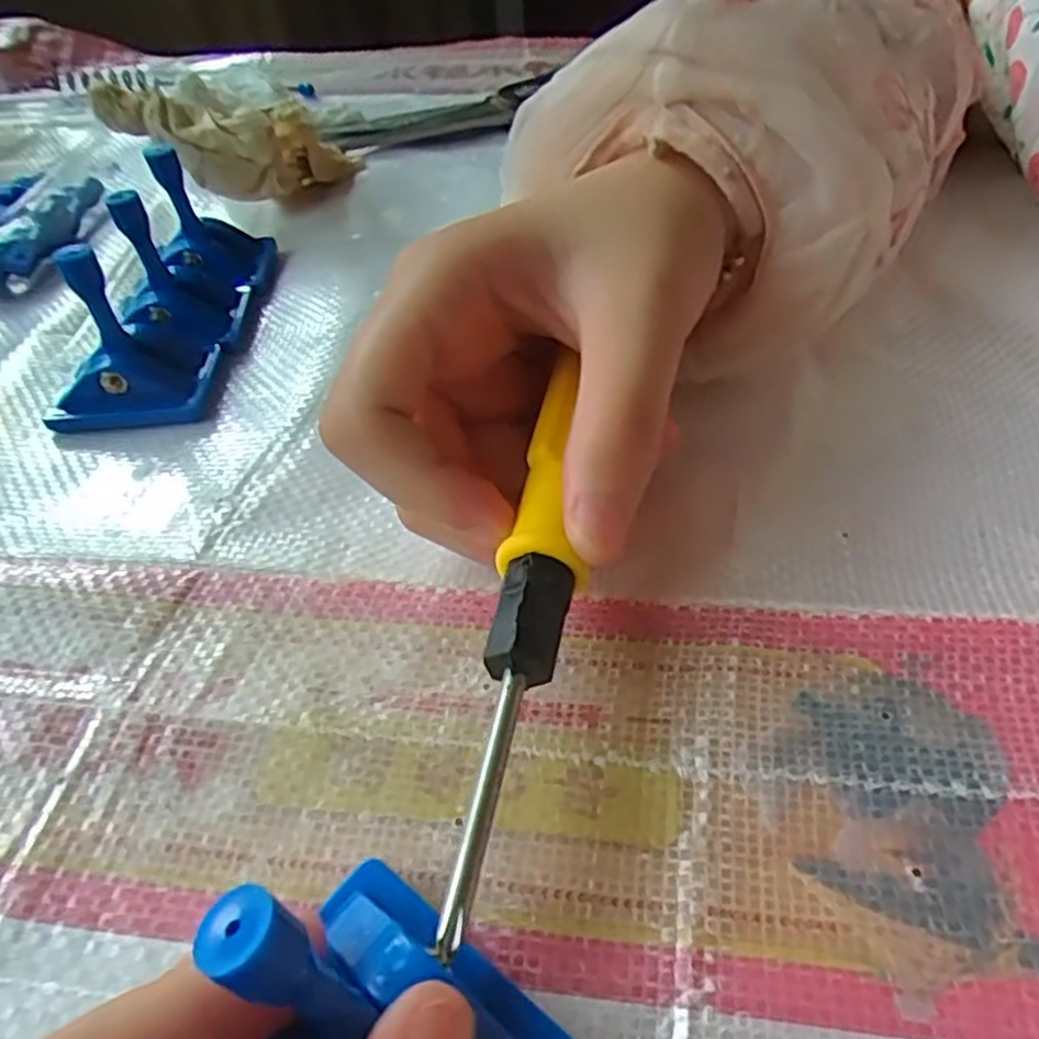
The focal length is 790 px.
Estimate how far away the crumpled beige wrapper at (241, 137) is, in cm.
30.2
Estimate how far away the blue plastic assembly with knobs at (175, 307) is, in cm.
23.9
